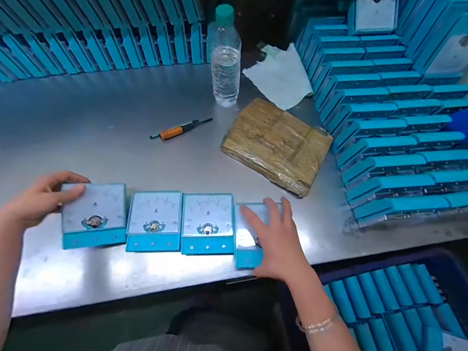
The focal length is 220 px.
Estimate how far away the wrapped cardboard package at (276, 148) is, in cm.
52.4
